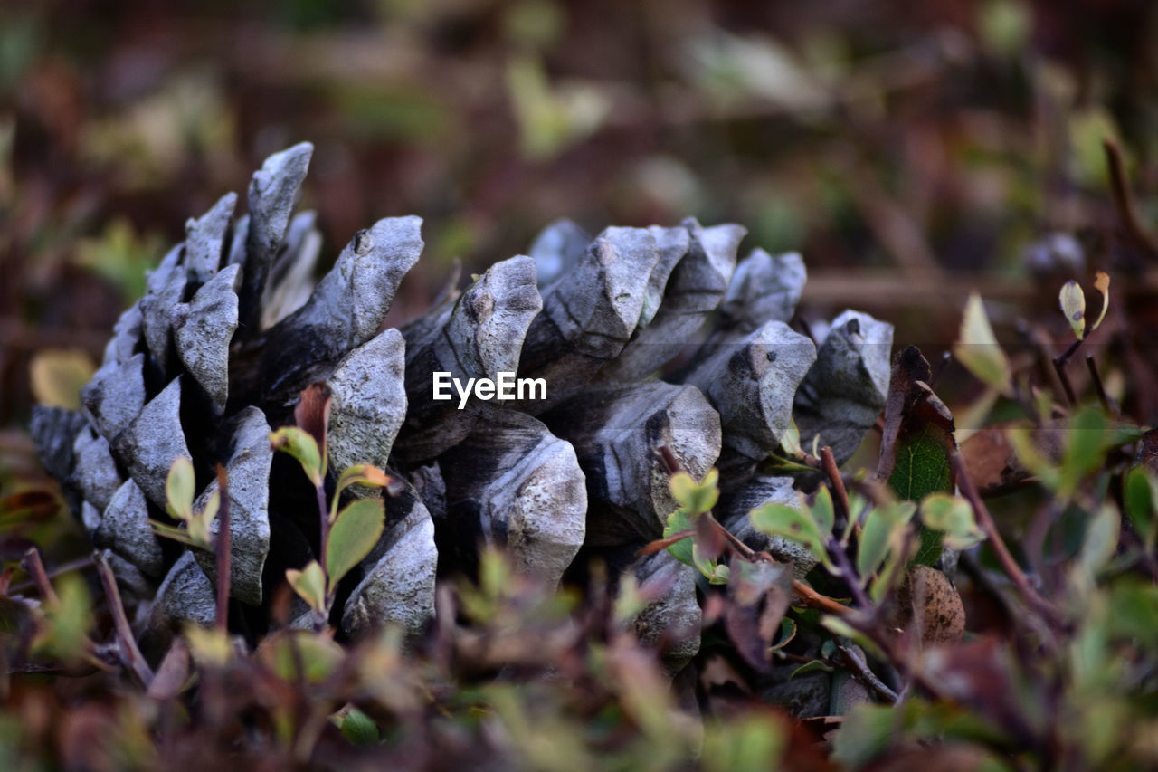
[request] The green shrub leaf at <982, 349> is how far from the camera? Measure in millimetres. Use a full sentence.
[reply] The distance between the lens and the green shrub leaf at <982, 349> is 138 millimeters.
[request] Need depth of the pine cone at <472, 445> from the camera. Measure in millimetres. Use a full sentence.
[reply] The pine cone at <472, 445> appears at a camera distance of 148 millimeters.
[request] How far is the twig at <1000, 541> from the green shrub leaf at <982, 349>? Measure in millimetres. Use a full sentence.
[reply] A straight line from the twig at <1000, 541> to the green shrub leaf at <982, 349> would be 19 millimeters long.
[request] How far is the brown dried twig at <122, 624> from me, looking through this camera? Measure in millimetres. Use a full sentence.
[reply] The estimated depth of the brown dried twig at <122, 624> from the camera is 133 millimeters.
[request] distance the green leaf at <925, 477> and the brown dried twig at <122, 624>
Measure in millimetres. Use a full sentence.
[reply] The segment joining the green leaf at <925, 477> and the brown dried twig at <122, 624> has a length of 78 millimeters.
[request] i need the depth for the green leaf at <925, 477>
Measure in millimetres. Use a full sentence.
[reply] The green leaf at <925, 477> is at a depth of 147 millimeters.
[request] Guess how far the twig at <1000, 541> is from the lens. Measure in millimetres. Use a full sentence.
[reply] The twig at <1000, 541> has a depth from the camera of 130 millimeters.
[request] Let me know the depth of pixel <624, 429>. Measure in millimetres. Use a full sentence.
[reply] From the viewpoint of this photo, pixel <624, 429> is 147 millimeters away.
